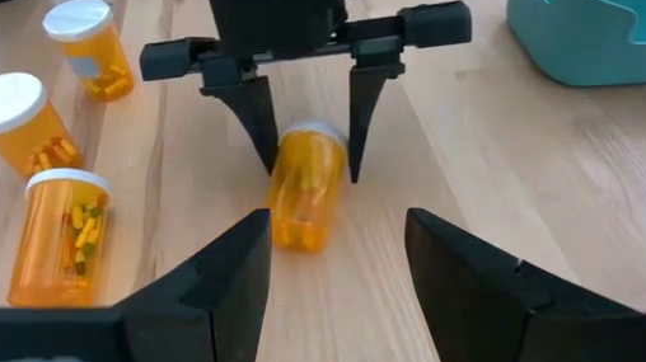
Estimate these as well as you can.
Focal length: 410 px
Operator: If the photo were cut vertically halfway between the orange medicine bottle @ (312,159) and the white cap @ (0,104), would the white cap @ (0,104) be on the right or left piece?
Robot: left
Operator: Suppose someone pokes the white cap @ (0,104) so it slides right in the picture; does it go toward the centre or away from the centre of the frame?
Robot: toward the centre
